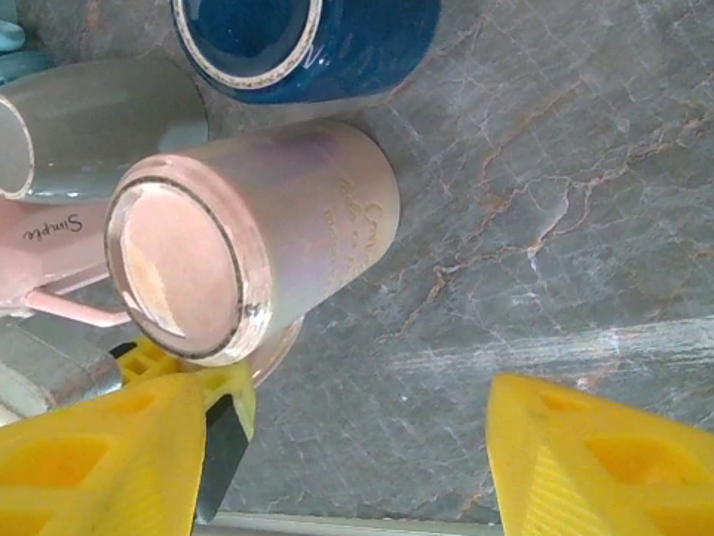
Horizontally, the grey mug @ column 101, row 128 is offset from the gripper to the left.
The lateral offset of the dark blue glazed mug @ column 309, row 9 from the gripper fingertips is 0.013 m to the left.
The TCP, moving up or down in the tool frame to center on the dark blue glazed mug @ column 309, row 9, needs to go 0.038 m up.
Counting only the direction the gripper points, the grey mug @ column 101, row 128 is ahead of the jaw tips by 0.207 m.
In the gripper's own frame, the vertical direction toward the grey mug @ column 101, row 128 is down.
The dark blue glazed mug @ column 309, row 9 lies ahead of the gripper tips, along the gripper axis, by 0.138 m.
